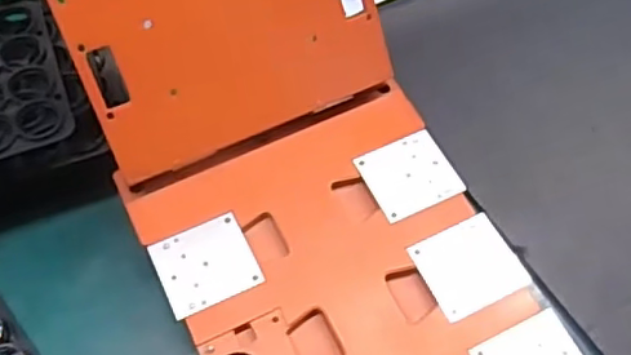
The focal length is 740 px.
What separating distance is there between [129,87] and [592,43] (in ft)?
1.009

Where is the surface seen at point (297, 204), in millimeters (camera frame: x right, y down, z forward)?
(-10, 14, 396)

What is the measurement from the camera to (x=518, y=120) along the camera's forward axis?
46.4 centimetres

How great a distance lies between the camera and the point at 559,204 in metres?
0.433

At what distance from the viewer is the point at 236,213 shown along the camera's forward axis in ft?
1.291

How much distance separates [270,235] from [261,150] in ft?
0.171

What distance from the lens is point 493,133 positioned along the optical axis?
1.501 feet

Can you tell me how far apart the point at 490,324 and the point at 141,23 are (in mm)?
226

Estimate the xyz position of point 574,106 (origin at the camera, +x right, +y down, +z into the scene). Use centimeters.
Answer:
(16.5, -4.5, 47.0)

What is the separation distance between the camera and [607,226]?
0.428 meters

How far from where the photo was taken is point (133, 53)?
369mm

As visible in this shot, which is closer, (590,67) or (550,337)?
(550,337)

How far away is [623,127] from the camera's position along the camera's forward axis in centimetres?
46.1

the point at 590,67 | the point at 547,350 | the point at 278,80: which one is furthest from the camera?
the point at 590,67

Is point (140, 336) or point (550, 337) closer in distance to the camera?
point (550, 337)

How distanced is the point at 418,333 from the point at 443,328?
12 mm

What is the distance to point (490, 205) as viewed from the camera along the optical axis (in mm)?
430

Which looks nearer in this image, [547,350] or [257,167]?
[547,350]

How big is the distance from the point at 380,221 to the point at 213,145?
0.321 ft

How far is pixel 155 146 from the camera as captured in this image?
0.388 metres

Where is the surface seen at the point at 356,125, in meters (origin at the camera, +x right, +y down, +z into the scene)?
(0.023, -0.029, 0.417)

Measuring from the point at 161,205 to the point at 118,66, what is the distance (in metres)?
0.077

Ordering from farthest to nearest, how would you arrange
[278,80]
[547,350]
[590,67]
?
[590,67]
[278,80]
[547,350]
